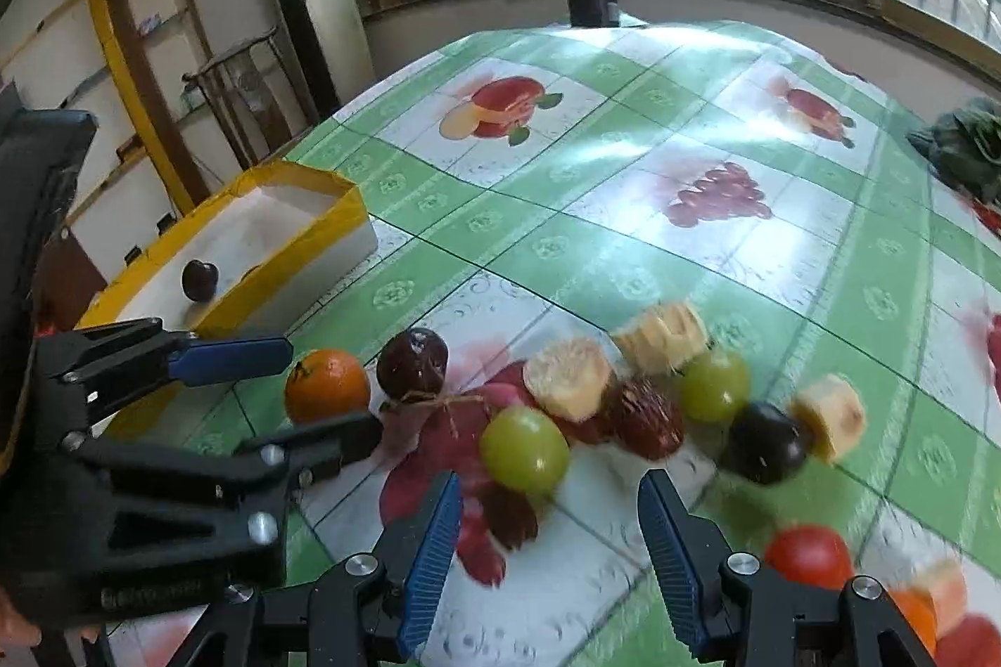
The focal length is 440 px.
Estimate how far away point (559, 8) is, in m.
1.048
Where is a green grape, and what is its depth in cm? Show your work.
Location: (525, 454)
Edges: (485, 429), (566, 470)
Span in pixels = √((566 - 485)² + (470 - 429)²) = 91 px
Actual span ≈ 2.8 cm
Distance = focal length · actual span / span in pixels = 440 · 2.8 / 91 = 13.5 cm
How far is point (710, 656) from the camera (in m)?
0.061
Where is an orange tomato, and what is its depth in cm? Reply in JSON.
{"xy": [326, 384], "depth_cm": 14.4}
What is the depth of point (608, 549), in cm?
12.5
